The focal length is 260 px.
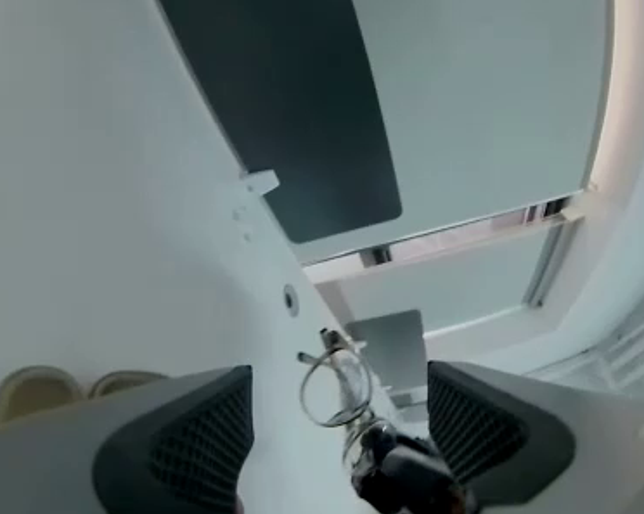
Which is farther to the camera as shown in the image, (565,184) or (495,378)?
(565,184)

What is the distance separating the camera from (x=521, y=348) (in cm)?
129.3

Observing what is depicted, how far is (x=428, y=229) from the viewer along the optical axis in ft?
2.59

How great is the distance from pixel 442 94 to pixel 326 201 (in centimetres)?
37.3

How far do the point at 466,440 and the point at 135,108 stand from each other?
0.36m

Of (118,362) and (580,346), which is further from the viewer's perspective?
(580,346)

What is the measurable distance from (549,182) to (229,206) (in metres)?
0.92

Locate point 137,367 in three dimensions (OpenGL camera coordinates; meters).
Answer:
(-0.153, -0.092, -0.189)

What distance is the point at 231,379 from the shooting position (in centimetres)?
7.6

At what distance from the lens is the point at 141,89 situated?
232mm

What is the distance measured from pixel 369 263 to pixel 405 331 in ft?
0.98

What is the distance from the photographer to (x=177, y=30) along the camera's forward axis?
270 mm

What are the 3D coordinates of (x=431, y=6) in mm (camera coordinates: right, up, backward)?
(203, 493, -356)

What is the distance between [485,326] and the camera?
1.31 meters

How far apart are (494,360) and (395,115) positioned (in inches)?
62.95

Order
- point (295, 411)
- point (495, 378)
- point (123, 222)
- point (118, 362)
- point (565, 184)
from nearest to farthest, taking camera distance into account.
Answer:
point (495, 378) → point (118, 362) → point (123, 222) → point (295, 411) → point (565, 184)

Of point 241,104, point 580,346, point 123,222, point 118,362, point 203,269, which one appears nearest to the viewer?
point 118,362

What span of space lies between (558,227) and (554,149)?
0.45 meters

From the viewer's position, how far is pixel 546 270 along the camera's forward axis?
103.5 centimetres

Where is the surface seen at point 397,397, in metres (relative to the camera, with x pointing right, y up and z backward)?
(0.525, -1.025, -1.726)

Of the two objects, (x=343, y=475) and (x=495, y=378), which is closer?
(x=495, y=378)

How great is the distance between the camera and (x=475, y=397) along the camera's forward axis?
0.196 feet

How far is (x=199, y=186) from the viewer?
32.2cm
